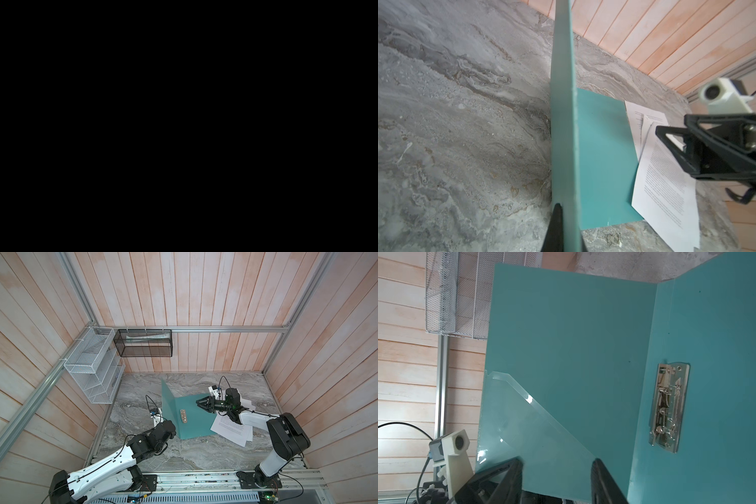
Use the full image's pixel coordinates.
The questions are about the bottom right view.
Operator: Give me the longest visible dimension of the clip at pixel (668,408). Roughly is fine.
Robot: About 10 cm.
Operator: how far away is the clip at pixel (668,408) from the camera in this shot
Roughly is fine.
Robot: 21 cm.
